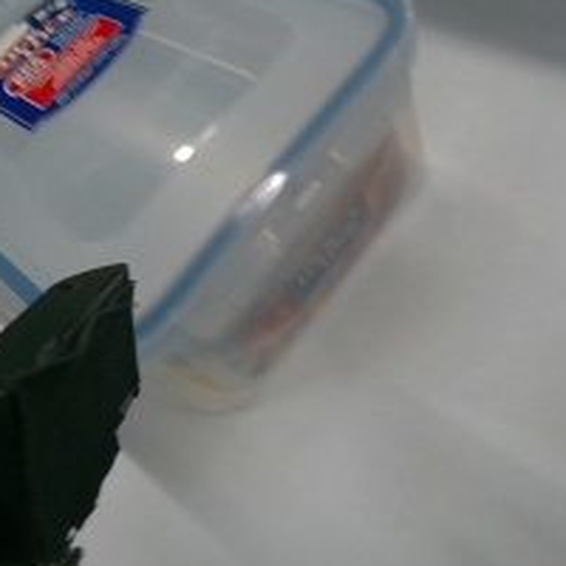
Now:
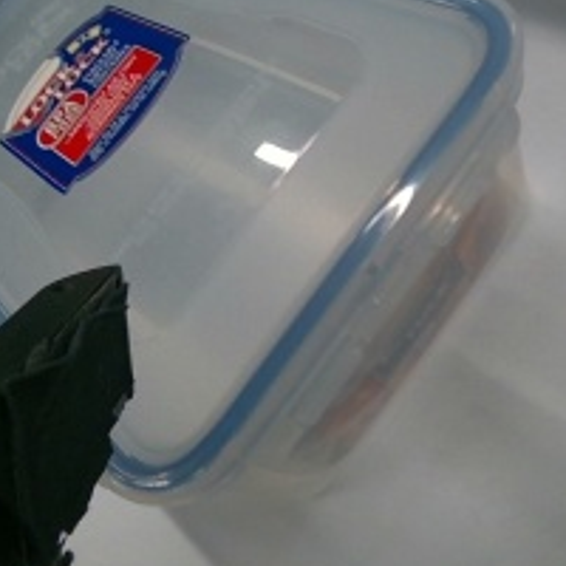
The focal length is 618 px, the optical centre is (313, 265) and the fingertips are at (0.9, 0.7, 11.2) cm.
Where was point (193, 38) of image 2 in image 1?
[150, 12]
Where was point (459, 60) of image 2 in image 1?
[364, 34]
